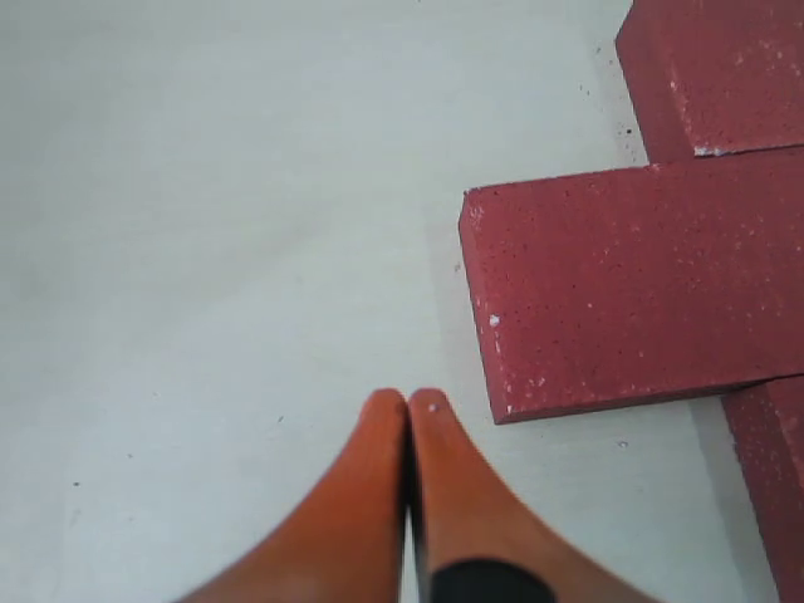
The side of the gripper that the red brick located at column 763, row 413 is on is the right.
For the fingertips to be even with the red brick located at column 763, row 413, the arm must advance 0.16 m.
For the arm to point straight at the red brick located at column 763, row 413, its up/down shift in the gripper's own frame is 0.10 m down.
